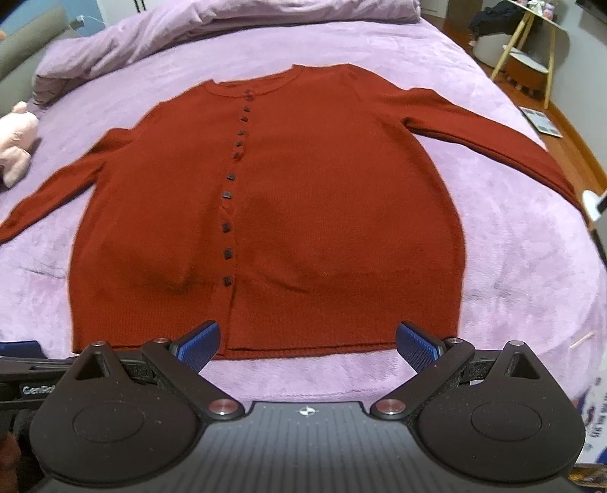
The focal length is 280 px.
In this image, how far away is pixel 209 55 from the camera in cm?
60.0

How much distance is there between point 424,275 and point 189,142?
14.40 inches

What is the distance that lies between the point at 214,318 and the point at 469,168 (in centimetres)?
35.2

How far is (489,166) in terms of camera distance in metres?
0.317

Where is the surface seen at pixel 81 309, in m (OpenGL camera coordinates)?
(-0.274, -0.063, -0.256)

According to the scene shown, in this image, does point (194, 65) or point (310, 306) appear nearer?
point (310, 306)

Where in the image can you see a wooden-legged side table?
(551, 63)

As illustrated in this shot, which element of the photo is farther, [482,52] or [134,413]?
[482,52]

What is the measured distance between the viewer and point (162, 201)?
31.7cm

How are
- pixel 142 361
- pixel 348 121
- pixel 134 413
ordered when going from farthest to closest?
pixel 348 121
pixel 142 361
pixel 134 413

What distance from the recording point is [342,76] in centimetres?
43.6

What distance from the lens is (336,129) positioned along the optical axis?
0.362 meters

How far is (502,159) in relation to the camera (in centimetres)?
31.6

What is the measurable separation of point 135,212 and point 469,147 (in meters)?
0.461

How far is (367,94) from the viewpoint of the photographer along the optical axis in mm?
406

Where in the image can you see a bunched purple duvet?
[189, 27]

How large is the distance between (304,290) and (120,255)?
0.220m

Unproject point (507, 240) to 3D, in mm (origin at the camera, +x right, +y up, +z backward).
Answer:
(230, 19, -266)

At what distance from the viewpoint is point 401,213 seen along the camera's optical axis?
0.280 metres
